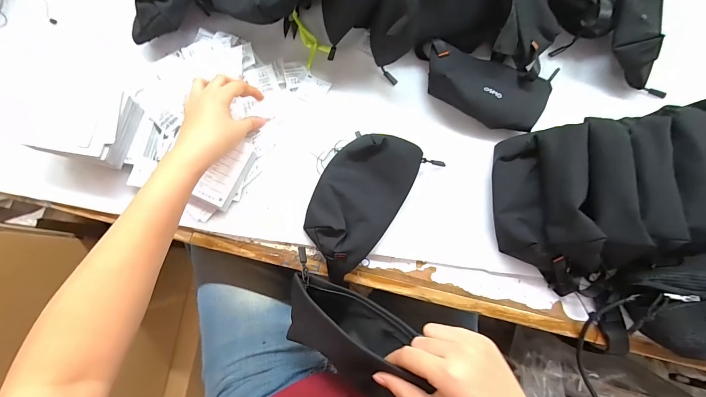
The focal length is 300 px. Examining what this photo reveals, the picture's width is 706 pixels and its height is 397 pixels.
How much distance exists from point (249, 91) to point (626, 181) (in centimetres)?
46.9

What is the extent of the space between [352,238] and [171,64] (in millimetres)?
365

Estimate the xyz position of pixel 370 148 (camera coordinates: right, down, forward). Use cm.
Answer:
(2.2, -6.2, 37.4)

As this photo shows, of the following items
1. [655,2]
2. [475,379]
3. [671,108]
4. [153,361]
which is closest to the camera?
[475,379]

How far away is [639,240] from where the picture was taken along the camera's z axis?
12.55 inches

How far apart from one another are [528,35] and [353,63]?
0.242 m

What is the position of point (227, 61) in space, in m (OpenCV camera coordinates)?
(-0.182, -0.199, 0.433)

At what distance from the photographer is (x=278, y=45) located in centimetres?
45.8

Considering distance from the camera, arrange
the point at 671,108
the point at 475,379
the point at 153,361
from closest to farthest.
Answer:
the point at 475,379 < the point at 671,108 < the point at 153,361

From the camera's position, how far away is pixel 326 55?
0.459 metres

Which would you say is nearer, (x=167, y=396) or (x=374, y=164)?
(x=374, y=164)

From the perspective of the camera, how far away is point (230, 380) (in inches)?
15.24

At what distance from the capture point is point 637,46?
407 mm

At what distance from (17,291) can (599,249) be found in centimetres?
72.5

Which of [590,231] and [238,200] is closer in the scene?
[590,231]

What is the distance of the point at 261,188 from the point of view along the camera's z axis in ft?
1.350

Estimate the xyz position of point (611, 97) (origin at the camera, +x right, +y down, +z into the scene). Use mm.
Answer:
(390, -152, 451)

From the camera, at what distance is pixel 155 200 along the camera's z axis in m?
0.289

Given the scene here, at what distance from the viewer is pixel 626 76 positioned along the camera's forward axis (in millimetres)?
436

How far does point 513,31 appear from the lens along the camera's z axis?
0.383m

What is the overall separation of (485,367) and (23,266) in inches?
22.56

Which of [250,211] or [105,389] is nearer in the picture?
[105,389]

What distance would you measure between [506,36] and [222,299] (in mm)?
528
